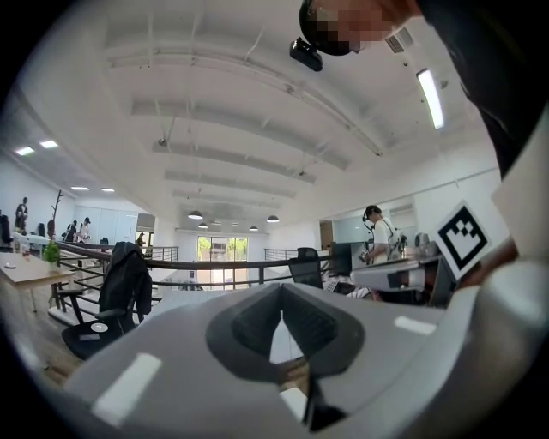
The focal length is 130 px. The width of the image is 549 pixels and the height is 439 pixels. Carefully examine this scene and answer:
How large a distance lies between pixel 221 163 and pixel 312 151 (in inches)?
102.08

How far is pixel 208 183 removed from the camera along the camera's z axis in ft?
13.495

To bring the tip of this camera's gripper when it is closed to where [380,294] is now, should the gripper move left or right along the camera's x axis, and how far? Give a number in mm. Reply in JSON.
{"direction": "right", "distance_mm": 133}

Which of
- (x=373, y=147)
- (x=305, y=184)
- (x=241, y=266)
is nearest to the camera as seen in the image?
(x=241, y=266)

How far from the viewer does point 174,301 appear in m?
0.720

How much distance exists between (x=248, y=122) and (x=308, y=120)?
1235mm

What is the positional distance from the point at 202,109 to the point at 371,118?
126.21 inches

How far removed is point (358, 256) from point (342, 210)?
7.939ft

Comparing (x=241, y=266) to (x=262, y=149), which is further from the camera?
(x=262, y=149)

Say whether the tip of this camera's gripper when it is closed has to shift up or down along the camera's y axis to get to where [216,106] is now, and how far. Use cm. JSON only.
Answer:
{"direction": "up", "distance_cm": 215.8}

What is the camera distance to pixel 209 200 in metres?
4.936

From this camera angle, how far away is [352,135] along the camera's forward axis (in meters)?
2.267

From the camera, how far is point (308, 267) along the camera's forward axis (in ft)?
5.011

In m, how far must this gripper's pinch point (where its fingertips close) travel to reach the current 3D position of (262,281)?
1.498

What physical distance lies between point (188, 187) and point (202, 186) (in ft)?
1.949

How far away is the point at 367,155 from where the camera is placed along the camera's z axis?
3048 millimetres

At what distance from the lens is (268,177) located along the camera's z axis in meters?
4.462

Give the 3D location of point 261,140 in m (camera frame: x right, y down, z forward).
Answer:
(-0.401, -1.934, 2.849)

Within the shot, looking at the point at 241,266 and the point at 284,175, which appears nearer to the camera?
the point at 241,266

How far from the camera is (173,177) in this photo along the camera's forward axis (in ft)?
11.637

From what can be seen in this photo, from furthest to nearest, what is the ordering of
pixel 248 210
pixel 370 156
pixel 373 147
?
1. pixel 248 210
2. pixel 370 156
3. pixel 373 147

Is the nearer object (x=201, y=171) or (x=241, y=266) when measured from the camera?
(x=241, y=266)

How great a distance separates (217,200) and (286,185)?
2.926 metres

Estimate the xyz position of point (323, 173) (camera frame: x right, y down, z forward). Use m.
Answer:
(1.574, -1.562, 4.135)

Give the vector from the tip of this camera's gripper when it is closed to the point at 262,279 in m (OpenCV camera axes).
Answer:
(-0.182, 0.668, 1.332)

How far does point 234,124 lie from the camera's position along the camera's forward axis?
2158mm

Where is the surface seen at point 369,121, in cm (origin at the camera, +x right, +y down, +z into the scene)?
(176.7, -189.7, 181.8)
